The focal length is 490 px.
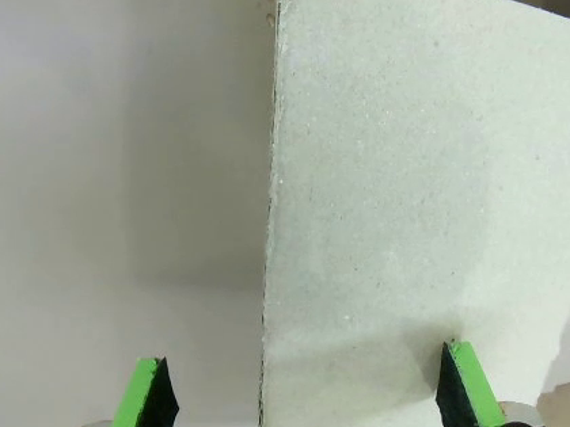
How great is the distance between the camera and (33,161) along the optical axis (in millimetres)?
220

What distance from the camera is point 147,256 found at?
0.246 m

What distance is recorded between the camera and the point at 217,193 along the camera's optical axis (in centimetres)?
24.1

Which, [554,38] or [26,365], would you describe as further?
[26,365]

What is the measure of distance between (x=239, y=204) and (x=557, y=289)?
15.5cm

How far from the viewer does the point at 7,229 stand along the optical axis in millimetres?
229

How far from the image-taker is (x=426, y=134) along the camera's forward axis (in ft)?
0.374

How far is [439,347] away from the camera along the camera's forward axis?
0.135m

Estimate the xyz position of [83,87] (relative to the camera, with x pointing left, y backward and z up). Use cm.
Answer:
(9.4, -21.3, 6.0)

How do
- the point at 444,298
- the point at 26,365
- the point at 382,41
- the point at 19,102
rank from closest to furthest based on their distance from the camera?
the point at 382,41
the point at 444,298
the point at 19,102
the point at 26,365

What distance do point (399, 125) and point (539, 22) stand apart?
0.163ft

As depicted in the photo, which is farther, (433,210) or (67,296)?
(67,296)

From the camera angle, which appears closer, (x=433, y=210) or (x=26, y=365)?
(x=433, y=210)

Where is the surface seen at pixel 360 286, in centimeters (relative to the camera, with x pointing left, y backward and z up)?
(-1.9, -12.4, -1.9)

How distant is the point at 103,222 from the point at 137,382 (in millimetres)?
132

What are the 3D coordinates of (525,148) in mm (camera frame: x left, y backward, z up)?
(-65, -121, 17)

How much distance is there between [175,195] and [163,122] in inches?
1.45

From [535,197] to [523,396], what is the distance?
7.5 centimetres

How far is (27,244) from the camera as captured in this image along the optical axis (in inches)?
9.18

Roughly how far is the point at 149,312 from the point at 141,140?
94 millimetres

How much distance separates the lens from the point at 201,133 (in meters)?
0.230

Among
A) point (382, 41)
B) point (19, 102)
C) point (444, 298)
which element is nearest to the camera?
point (382, 41)

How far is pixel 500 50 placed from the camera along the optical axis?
11.1cm
